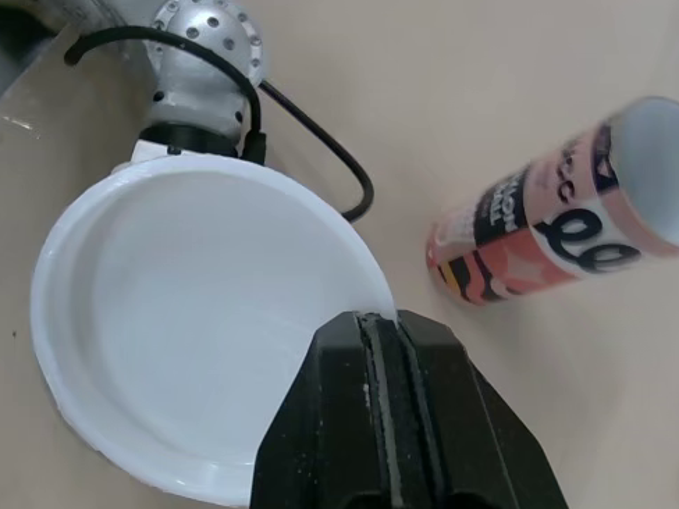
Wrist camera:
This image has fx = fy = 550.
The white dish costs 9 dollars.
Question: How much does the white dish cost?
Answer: The white dish costs 9 dollars.

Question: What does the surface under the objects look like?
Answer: A plain beige surface

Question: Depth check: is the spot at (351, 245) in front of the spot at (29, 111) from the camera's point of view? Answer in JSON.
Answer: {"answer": true}

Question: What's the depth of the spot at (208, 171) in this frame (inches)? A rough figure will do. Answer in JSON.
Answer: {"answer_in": 4}

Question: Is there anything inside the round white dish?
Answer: No, the white dish looks empty.

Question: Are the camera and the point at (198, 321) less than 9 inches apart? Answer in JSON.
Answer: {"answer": true}

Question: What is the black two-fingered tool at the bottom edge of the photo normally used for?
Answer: Gripping and picking up objects

